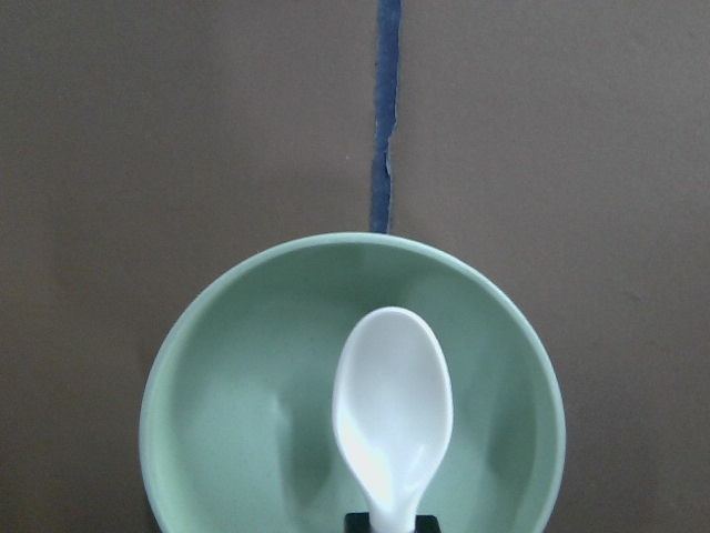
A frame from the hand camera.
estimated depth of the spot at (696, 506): 22.5 cm.
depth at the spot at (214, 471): 18.8 cm.
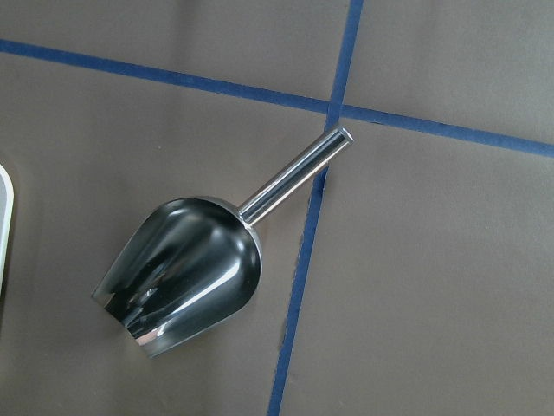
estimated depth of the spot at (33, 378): 34.6 cm.
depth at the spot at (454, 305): 33.8 cm.
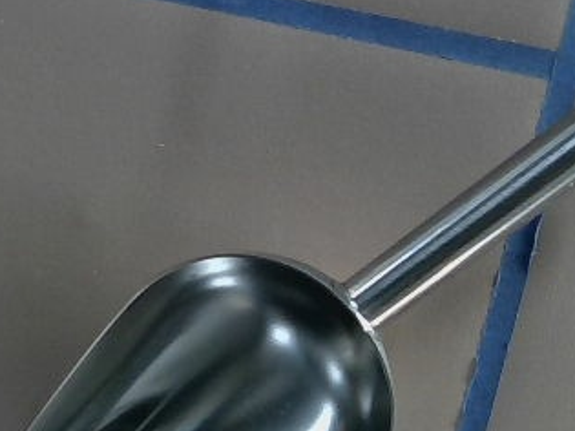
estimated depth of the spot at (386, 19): 31.1 cm.
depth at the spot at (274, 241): 31.1 cm.
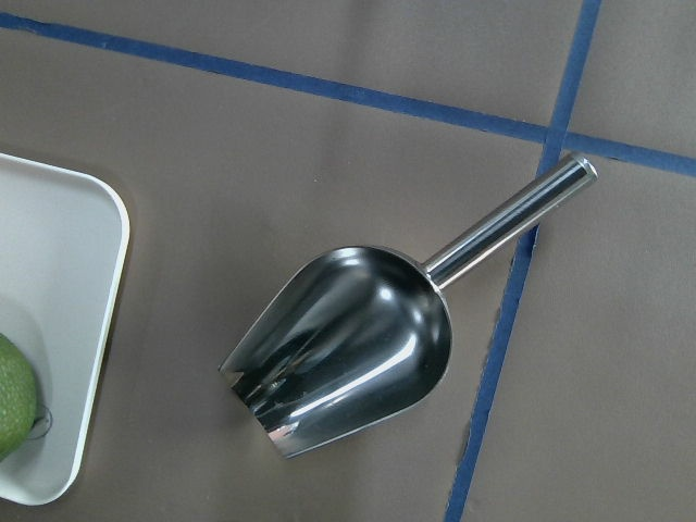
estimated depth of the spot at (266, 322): 29.3 cm.
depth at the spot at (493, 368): 30.8 cm.
